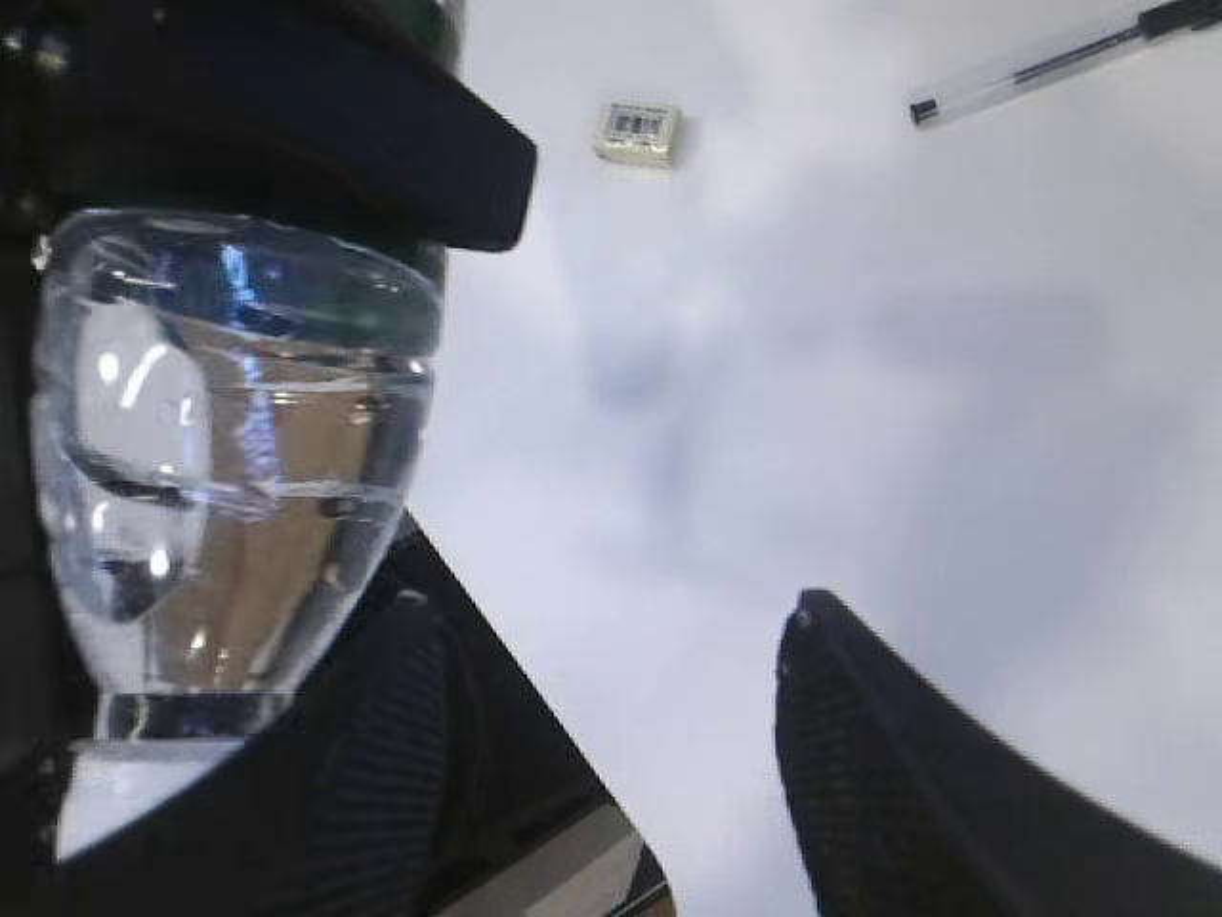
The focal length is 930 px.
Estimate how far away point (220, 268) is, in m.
0.127
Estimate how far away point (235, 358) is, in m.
0.129
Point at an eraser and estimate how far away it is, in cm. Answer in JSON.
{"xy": [640, 130], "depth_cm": 38.0}
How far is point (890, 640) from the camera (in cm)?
34.5
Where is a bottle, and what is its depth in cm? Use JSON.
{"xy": [231, 461], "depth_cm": 13.0}
